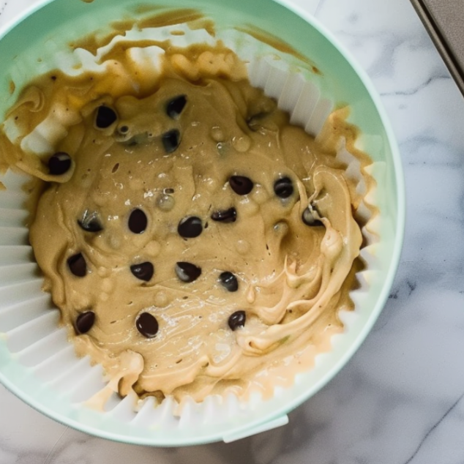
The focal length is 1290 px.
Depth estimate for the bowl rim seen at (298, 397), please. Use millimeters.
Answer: 451 millimeters
